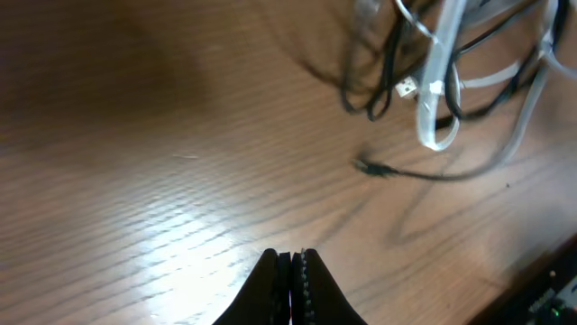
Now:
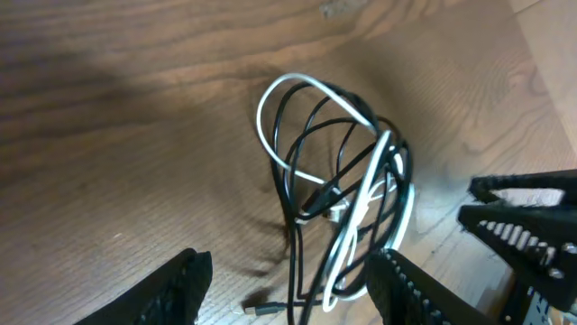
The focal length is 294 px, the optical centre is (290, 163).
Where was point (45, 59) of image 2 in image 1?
out of view
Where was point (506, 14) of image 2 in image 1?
out of view
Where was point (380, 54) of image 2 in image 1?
out of view
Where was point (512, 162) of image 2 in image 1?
out of view
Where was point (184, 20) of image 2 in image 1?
out of view
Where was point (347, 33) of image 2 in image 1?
out of view
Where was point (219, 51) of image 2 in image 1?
out of view
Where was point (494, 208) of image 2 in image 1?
out of view
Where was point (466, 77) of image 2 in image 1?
out of view
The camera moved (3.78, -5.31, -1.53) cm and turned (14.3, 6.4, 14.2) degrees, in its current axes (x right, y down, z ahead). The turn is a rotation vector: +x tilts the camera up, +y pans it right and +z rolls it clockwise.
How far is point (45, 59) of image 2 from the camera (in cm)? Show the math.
In image 1: out of view, so can't triangulate
Depth ≈ 17.5 cm
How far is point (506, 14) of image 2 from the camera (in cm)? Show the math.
In image 1: out of view, so can't triangulate
Depth ≈ 58.9 cm
